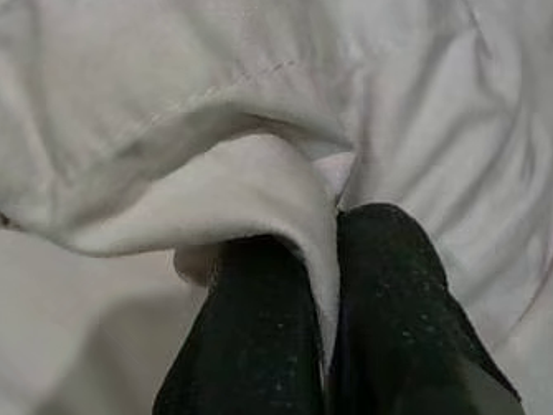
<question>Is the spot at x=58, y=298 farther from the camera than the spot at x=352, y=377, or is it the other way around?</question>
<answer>spot at x=58, y=298</answer>
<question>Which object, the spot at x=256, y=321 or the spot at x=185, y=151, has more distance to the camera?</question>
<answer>spot at x=185, y=151</answer>
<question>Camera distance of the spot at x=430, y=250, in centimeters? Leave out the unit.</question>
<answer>7.8</answer>
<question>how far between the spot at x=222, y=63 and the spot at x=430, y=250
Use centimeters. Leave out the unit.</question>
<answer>3.9</answer>
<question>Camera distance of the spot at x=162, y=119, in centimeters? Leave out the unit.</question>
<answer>8.6</answer>
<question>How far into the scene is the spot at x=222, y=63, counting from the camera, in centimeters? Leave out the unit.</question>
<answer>9.2</answer>
